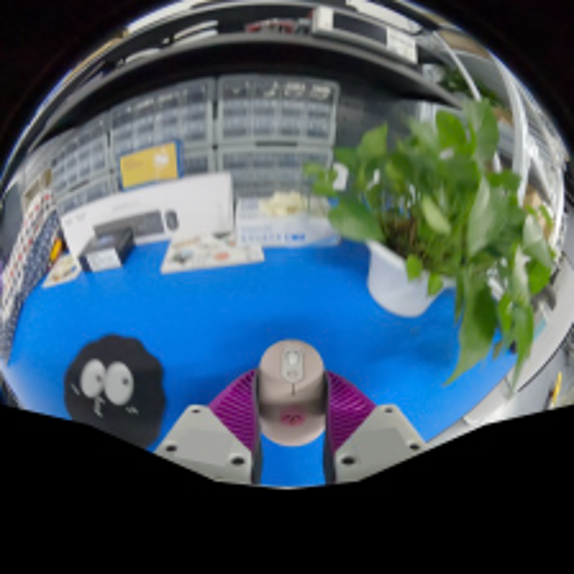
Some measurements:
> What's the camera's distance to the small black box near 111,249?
0.37 m
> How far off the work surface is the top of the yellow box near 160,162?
0.22 m
